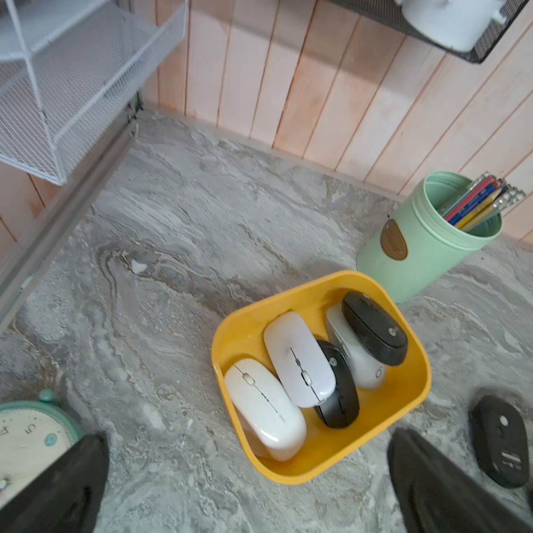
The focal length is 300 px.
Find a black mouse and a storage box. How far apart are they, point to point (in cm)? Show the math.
Black mouse: pixel (382, 336), depth ≈ 33.4 cm
Storage box: pixel (387, 402), depth ≈ 34.1 cm
Difference across the image ≈ 7.3 cm
Depth difference = 34.1 - 33.4 = 0.7 cm
Straight-line distance = √(difference across the image² + depth difference²) = √(7.3² + 0.7²) = 7.3 cm
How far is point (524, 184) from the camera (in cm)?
53.2
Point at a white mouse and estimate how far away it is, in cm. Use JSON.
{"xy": [269, 415], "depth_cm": 31.3}
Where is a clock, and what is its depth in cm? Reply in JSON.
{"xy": [9, 443], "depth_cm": 26.1}
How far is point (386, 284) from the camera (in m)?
0.431
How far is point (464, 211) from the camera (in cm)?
36.1
